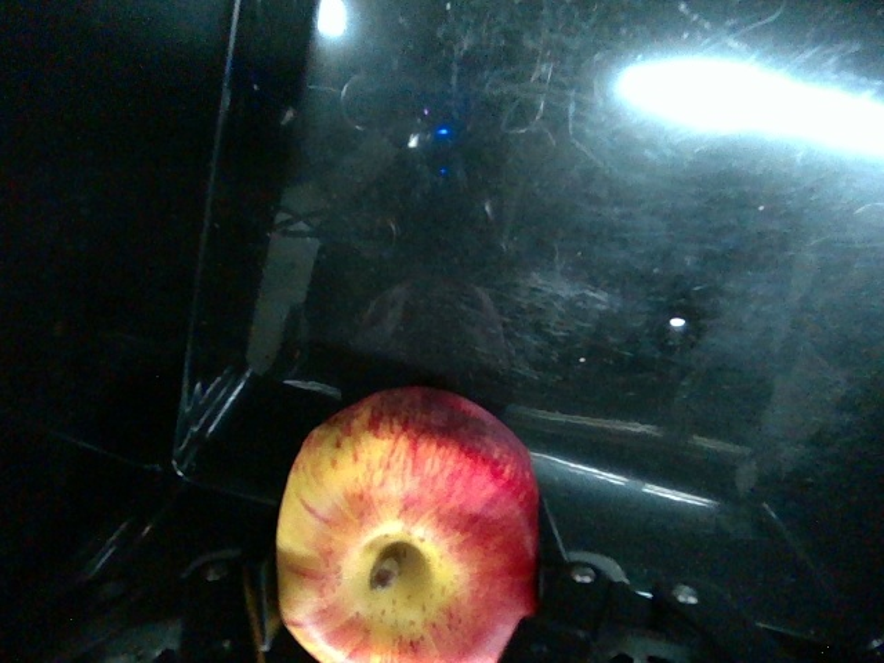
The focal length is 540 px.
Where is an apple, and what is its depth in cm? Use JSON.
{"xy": [408, 533], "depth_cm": 11.6}
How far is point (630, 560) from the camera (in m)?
0.205
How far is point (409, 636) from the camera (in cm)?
11.7
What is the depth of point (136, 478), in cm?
17.0
